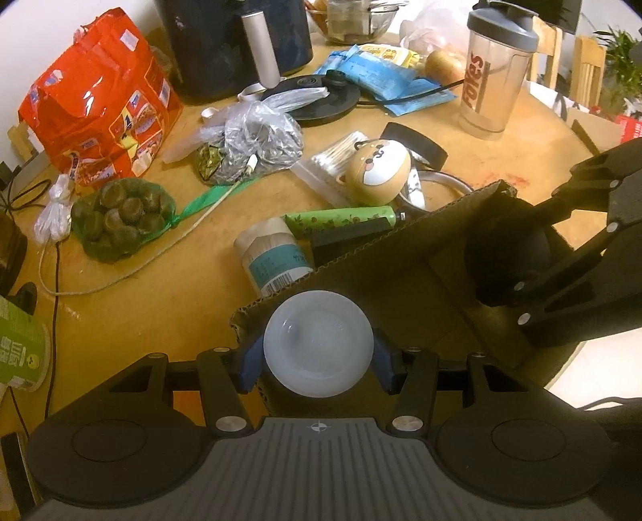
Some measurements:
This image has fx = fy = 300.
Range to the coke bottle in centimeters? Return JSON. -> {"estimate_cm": null}
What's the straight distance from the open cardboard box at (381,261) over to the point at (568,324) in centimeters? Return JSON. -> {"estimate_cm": 13.4}
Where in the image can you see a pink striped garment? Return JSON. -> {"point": null}
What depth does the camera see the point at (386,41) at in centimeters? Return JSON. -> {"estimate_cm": 55.1}
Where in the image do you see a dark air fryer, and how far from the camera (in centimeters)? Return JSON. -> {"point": [237, 44], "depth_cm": 36.7}
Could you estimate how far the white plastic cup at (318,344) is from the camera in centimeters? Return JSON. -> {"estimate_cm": 13.6}
